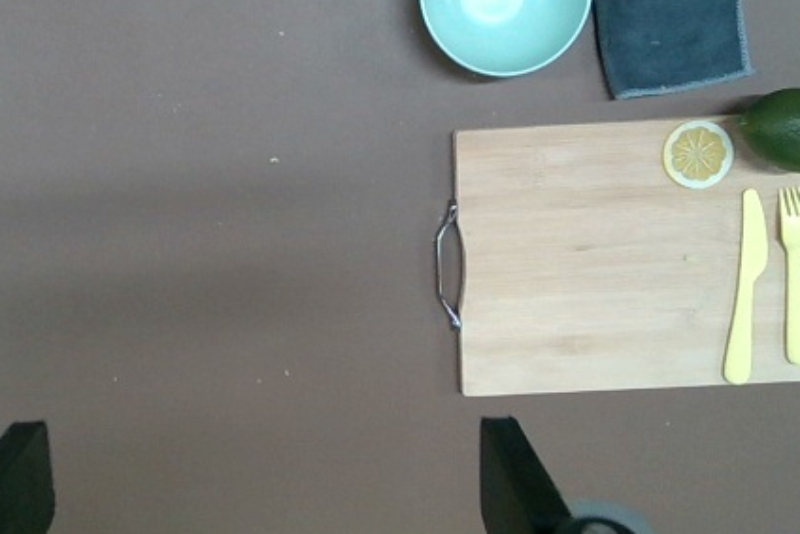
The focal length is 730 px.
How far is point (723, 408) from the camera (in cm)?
65.3
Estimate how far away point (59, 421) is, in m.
0.663
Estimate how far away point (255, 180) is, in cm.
63.5
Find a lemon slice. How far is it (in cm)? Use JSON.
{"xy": [699, 151], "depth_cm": 61.5}
